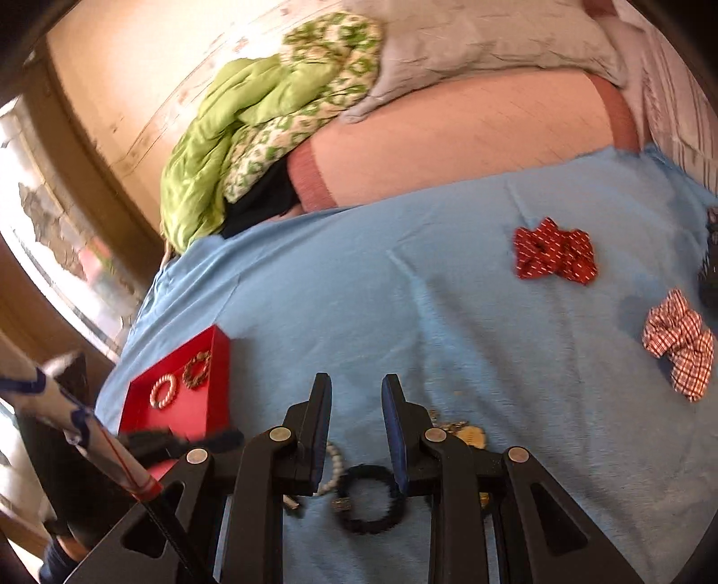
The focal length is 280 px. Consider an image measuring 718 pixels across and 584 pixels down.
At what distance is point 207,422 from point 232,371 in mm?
99

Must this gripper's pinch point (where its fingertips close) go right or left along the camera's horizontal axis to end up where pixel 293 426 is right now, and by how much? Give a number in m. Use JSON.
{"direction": "left", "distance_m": 0.021}

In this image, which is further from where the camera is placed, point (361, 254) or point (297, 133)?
point (297, 133)

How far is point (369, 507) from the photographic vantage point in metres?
0.161

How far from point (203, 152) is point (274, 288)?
471mm

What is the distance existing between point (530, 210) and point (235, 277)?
1.675ft

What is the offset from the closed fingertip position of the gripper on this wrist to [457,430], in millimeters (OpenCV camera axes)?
(74, 51, 48)

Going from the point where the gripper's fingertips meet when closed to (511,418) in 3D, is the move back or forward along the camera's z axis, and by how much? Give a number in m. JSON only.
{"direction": "forward", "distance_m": 0.035}

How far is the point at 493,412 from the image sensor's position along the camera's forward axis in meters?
0.173

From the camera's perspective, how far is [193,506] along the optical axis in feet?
0.147

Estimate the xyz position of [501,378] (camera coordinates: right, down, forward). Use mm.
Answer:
(114, 53, 188)

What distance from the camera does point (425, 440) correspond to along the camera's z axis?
7.5cm

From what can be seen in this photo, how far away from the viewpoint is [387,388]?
0.110m

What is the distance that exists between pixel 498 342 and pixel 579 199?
26.8 centimetres

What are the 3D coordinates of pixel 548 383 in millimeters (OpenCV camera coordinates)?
(146, 56, 165)

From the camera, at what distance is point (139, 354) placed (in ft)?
1.538

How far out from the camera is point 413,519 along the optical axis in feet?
0.471

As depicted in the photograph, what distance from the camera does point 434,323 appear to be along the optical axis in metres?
0.252

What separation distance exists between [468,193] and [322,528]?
1.532ft

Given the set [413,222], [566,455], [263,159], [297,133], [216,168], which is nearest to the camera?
[566,455]

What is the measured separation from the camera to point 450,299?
0.861ft

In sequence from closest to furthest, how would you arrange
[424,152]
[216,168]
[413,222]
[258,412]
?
1. [258,412]
2. [413,222]
3. [424,152]
4. [216,168]

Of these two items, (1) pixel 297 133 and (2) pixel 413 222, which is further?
(1) pixel 297 133

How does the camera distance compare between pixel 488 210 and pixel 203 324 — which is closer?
pixel 488 210

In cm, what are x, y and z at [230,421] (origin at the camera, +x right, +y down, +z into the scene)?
(-14.0, 12.5, 27.1)

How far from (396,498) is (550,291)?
0.222 m

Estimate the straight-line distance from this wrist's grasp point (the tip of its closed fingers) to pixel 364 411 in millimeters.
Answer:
105
